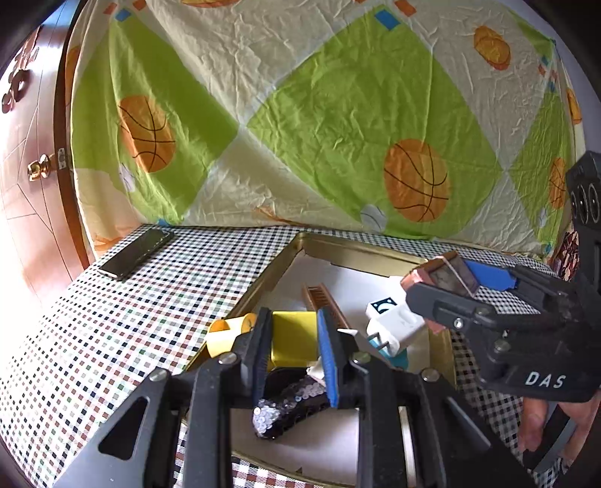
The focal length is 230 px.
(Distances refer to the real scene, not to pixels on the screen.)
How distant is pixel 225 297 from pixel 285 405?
0.169m

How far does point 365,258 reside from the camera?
0.320 metres

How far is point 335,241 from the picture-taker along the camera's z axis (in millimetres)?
328

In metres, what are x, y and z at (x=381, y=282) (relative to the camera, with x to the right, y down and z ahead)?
(0.125, 0.037, 0.310)

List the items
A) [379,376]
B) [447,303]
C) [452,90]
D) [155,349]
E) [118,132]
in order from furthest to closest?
1. [118,132]
2. [452,90]
3. [155,349]
4. [447,303]
5. [379,376]

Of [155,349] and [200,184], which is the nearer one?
[155,349]

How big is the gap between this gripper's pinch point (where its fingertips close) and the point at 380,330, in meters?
0.088

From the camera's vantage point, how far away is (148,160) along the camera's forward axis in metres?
0.338

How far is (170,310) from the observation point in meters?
0.245

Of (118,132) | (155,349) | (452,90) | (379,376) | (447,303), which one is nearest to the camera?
(379,376)

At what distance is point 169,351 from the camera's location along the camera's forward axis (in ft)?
0.641

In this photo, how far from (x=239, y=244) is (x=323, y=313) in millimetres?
304

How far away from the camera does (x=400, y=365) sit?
0.161 metres

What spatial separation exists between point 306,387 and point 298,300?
0.131 m

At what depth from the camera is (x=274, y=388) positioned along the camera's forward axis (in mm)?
140

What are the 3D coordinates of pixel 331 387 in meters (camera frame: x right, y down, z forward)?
(0.014, 0.048, 0.074)

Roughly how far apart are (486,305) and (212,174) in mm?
422

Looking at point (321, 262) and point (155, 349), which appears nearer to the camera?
point (155, 349)

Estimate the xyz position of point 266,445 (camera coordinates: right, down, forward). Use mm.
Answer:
(-20, 137, 125)

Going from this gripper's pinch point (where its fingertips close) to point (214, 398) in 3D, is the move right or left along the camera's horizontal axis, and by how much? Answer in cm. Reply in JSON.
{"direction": "left", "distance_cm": 2.4}

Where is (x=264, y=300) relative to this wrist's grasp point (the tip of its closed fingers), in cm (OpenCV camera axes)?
(-2.9, 1.0, 9.9)

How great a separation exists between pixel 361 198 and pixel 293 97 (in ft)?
0.706

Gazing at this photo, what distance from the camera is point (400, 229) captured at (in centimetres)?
43.3

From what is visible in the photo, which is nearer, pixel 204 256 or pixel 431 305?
pixel 431 305

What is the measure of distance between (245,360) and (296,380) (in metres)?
0.091

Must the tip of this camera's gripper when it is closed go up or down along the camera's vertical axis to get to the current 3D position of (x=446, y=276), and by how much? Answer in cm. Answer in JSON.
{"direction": "up", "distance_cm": 2.2}

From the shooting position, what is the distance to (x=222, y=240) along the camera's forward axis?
0.403 m
